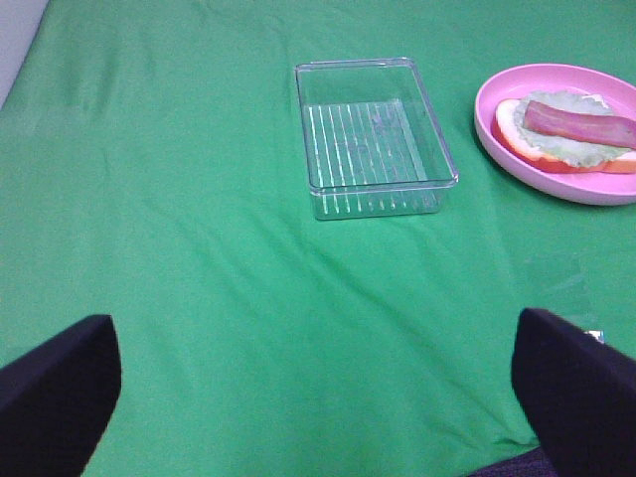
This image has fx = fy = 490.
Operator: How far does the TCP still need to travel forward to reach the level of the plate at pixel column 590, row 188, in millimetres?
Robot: 329
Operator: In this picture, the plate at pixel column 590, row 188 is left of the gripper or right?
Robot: right
